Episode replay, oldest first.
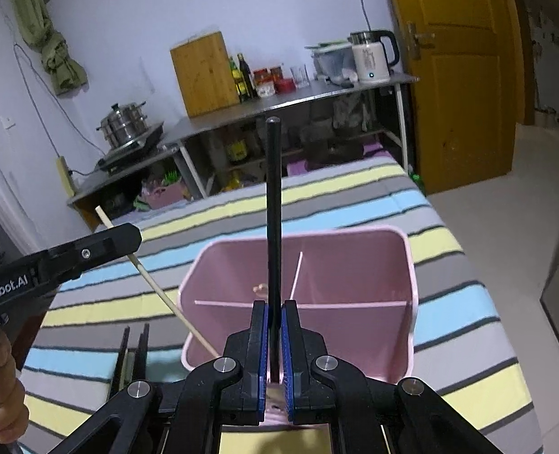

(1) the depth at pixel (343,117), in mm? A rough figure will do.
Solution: Approximately 1404 millimetres.
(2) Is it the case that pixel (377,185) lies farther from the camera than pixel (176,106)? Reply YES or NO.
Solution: NO
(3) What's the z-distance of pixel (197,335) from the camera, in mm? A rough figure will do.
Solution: 180 millimetres, roughly.
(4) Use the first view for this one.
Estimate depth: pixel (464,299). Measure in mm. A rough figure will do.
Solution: It's roughly 242 millimetres from the lens.
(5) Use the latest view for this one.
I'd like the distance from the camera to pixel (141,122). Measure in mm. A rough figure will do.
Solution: Its depth is about 1245 millimetres.
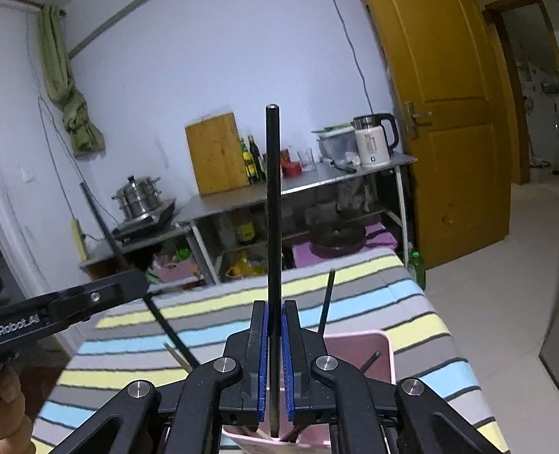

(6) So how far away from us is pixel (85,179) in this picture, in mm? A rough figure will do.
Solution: About 1451 millimetres from the camera.
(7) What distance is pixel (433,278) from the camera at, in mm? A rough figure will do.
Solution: That's 1454 millimetres.
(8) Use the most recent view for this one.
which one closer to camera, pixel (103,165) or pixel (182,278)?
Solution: Should be pixel (182,278).
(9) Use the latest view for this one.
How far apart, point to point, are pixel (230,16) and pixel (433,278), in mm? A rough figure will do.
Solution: roughly 1993 millimetres
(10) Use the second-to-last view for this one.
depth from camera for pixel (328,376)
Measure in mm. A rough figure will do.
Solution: Looks like 72 millimetres.
